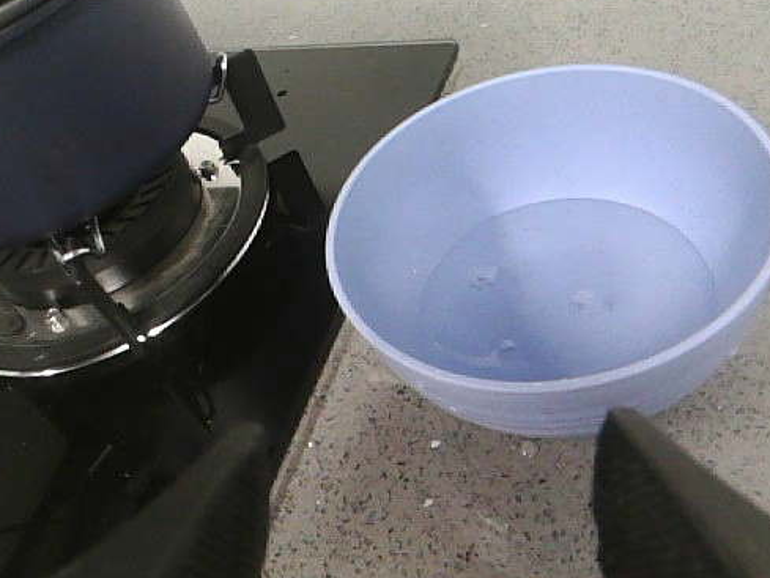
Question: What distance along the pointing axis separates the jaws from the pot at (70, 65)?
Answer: 7.5 in

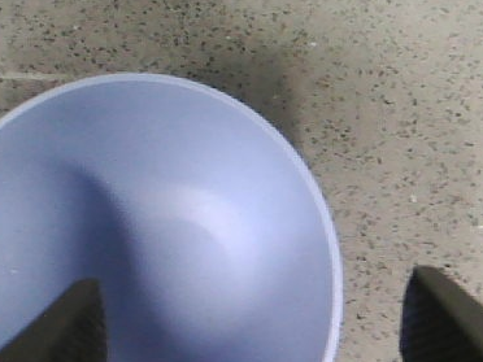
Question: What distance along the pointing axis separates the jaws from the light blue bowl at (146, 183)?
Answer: 6.4 in

